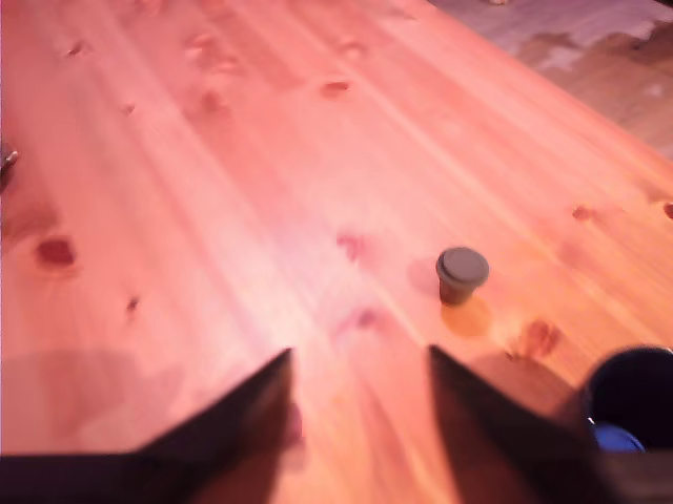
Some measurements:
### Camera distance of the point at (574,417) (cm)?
Approximately 23.5 centimetres

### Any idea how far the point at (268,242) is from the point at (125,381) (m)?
Approximately 0.151 metres

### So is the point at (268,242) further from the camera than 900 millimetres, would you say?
No

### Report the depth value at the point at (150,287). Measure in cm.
Approximately 37.8 centimetres

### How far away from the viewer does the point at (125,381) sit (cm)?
Approximately 33.1 centimetres

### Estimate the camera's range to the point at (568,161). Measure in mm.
Approximately 457 millimetres

